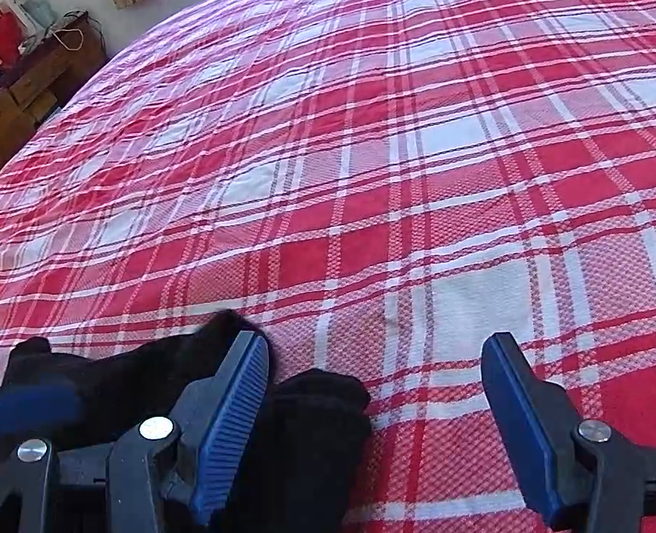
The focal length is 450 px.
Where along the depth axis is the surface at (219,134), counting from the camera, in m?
0.465 m
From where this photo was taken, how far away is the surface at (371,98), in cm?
38.6 cm
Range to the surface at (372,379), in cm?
19.8 cm
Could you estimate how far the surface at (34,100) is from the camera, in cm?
188.6 cm
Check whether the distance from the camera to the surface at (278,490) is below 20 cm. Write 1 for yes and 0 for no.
1
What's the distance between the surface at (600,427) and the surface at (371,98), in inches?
14.4 in
